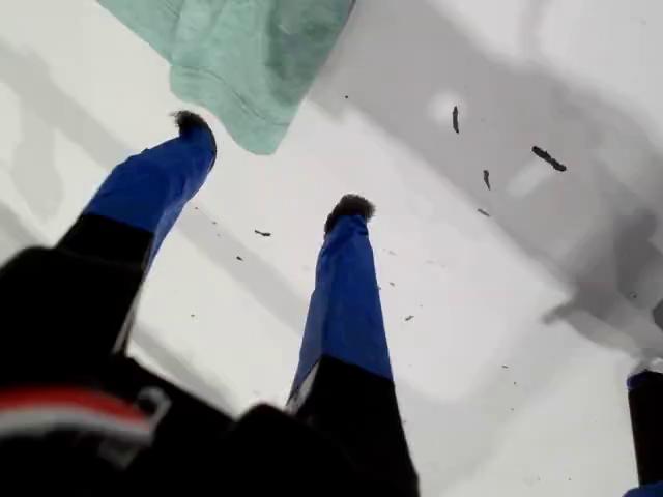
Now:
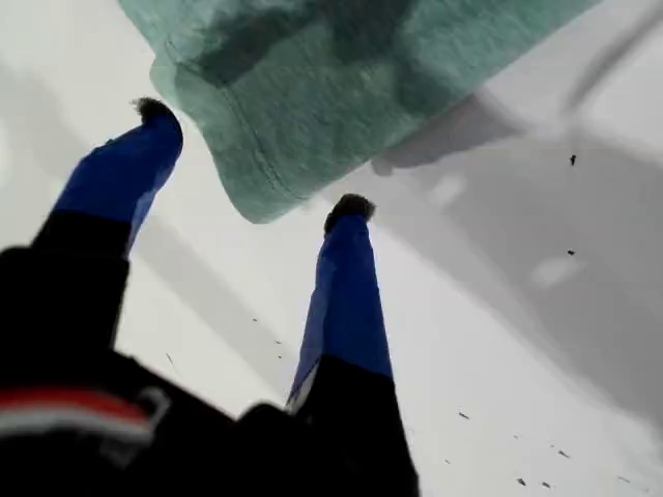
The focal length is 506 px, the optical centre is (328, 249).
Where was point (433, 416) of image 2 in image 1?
[312, 225]
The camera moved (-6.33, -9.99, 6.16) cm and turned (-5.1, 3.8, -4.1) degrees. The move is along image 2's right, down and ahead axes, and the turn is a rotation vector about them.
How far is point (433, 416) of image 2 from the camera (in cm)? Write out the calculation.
Match in image 1: (312, 225)
Lens distortion: small
With the camera's turn undone = (312, 225) rotated by (5.1, -3.8, 4.1) degrees = (281, 177)
Parallax in y = 177 - 416 = -239 px
Pixels from centre = 177 - 249 = -72 px
Depth = (focal length × move down - pixels from centre × move ahead) / parallax = (506 × (-9.99) - (-72) × 6.16) / (-239) = (-5054.94 - (-443.52)) / (-239) = -4611.42 / (-239) = 19.3 cm
